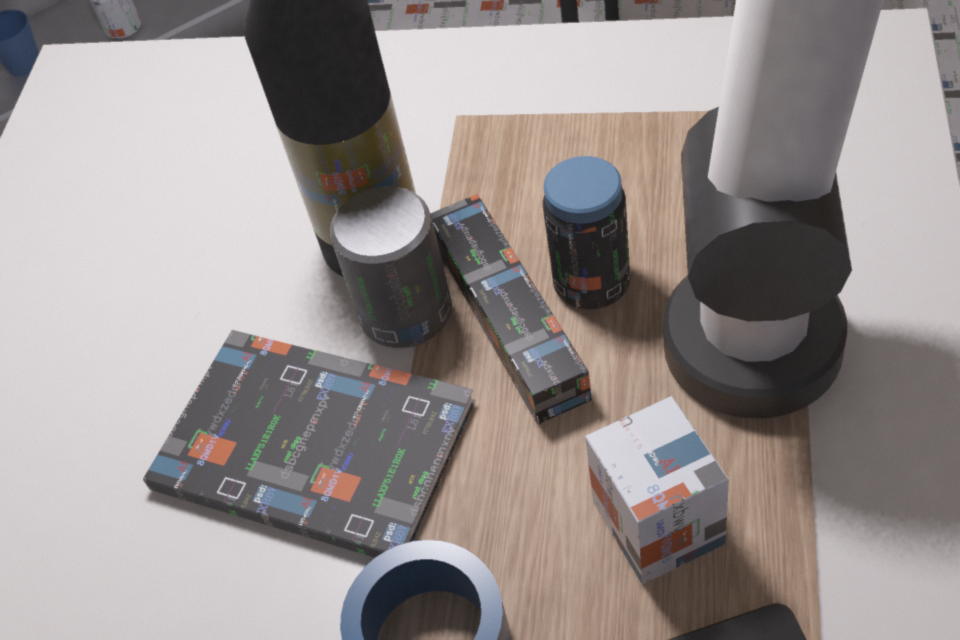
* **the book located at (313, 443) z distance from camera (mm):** 893
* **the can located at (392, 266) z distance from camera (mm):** 873
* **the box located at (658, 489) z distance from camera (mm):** 752
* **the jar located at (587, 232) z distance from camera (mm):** 875
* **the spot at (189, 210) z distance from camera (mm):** 1079
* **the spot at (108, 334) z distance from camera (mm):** 1005
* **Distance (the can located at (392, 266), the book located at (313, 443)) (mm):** 141
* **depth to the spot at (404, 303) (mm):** 907
